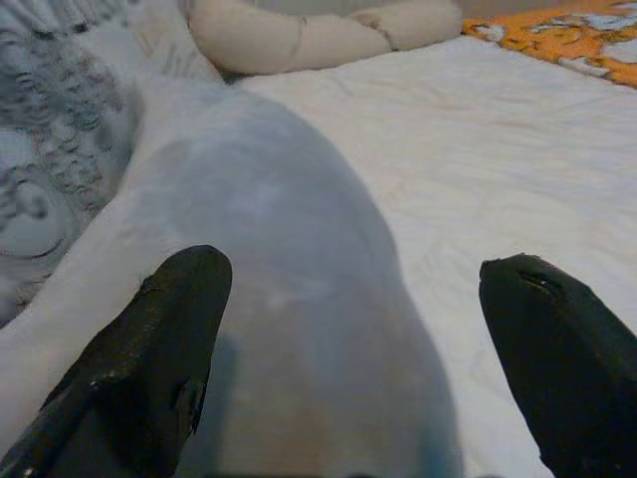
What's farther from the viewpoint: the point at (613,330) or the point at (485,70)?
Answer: the point at (485,70)
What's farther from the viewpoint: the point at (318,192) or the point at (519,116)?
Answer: the point at (519,116)
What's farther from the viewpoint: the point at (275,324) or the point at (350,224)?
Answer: the point at (350,224)
